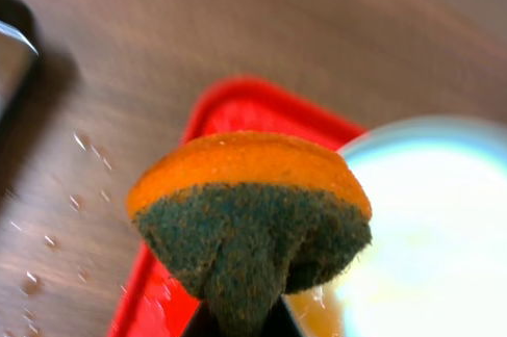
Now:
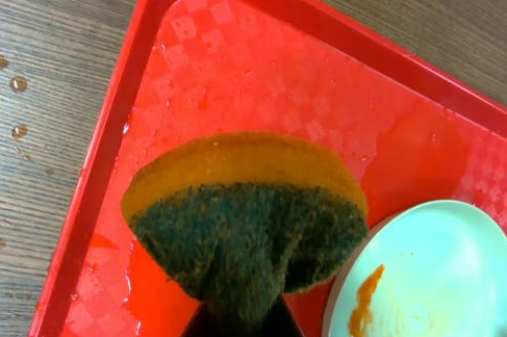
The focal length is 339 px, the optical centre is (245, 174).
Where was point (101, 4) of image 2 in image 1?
[167, 112]
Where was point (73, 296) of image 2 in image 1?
[133, 322]
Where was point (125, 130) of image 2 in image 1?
hidden
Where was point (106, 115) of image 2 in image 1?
hidden
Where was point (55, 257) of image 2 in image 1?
[123, 288]
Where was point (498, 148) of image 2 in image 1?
hidden
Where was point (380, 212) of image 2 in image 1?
hidden
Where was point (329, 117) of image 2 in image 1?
hidden
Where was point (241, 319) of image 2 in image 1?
on the gripper
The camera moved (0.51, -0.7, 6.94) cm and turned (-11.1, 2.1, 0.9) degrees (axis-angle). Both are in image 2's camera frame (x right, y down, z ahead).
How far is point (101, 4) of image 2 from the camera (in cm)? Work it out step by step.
Match in image 1: (167, 112)
Lens distortion: small
Corrected for the turn = (167, 112) rotated by (11.1, -2.1, -0.9) degrees = (147, 41)
Shift in x = 147 - 101 = 46 px
Pixels from centre = 147 - 245 = -98 px
Depth = (focal length * move right - pixels from centre * move ahead) / shift = (339 * 0.51 - (-98) * 6.94) / 46 = (172.89 - (-680.12)) / 46 = 853.01 / 46 = 18.5 cm
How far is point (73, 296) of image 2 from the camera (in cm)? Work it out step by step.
Match in image 1: (133, 322)
Lens distortion: small
Corrected for the turn = (133, 322) rotated by (11.1, -2.1, -0.9) degrees = (128, 252)
Shift in x = 128 - 73 = 55 px
Pixels from centre = 128 - 245 = -117 px
Depth = (focal length * move right - pixels from centre * move ahead) / shift = (339 * 0.51 - (-117) * 6.94) / 55 = (172.89 - (-811.98)) / 55 = 984.87 / 55 = 17.9 cm
